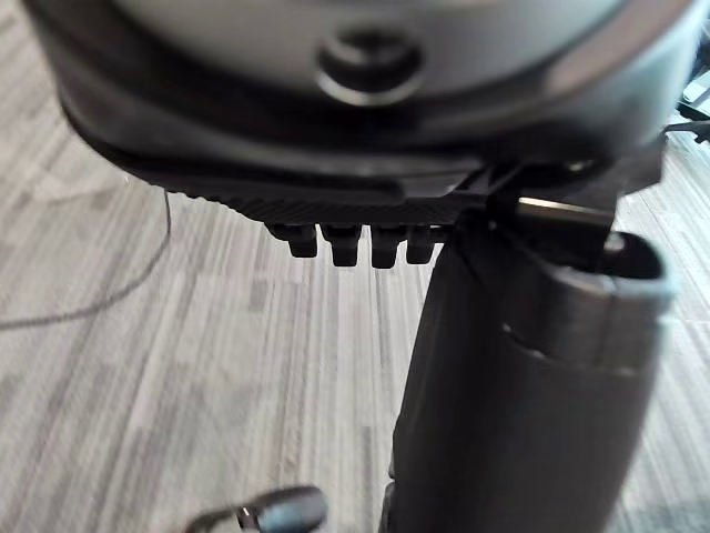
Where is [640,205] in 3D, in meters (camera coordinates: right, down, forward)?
(0.987, -0.291, 1.203)

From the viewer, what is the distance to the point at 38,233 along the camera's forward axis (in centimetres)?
64.0

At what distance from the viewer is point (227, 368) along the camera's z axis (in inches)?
23.95

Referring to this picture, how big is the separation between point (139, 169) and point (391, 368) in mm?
665

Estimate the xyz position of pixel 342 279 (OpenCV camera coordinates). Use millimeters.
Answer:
(-65, -14, 762)

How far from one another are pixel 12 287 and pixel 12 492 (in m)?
0.348

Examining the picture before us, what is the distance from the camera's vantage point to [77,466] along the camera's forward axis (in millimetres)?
491

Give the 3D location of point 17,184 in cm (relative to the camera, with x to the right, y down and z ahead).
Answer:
(-74.1, -21.1, 67.5)

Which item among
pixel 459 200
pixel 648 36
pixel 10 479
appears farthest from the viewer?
pixel 10 479

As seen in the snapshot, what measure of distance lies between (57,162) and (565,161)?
102.1cm

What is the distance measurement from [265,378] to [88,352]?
0.302 metres

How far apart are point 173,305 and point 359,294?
37.6 cm

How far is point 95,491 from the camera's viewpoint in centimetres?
48.3

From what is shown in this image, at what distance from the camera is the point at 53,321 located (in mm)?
576

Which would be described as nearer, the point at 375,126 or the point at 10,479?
the point at 375,126

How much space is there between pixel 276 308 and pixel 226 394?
18.9cm

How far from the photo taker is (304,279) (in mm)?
739

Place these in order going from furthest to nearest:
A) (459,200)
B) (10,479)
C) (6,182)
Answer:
(6,182) > (10,479) > (459,200)

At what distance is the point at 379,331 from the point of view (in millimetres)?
721

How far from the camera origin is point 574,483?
2.02 inches

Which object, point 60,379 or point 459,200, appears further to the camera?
point 60,379

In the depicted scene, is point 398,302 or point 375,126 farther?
point 398,302

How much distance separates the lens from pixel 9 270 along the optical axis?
1.950 feet
